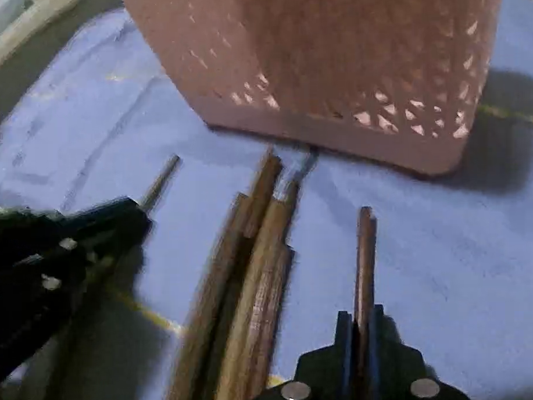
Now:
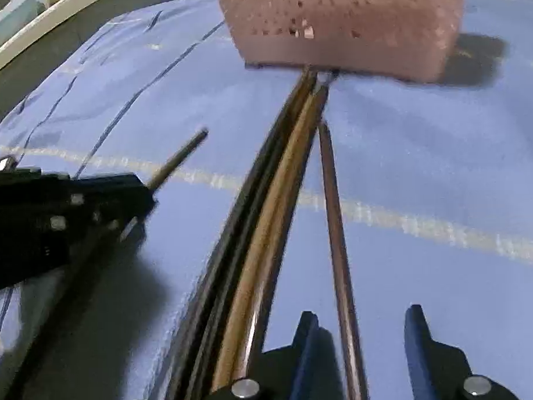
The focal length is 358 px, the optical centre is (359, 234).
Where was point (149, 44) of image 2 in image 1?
[108, 73]
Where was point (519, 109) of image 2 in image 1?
out of view
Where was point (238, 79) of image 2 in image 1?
[195, 143]
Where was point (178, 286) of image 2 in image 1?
out of view
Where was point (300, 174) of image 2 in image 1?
[267, 341]
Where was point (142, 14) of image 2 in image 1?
[113, 20]
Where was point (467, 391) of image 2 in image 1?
on the gripper
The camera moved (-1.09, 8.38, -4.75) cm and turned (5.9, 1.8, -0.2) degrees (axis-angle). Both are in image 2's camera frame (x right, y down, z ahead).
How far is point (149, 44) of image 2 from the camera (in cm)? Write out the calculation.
Same point in image 1: (108, 73)
Lens distortion: too large to triangulate
Depth by eye ≈ 31.2 cm
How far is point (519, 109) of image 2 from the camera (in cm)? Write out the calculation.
Same point in image 1: out of view, so can't triangulate
Depth by eye ≈ 18.1 cm
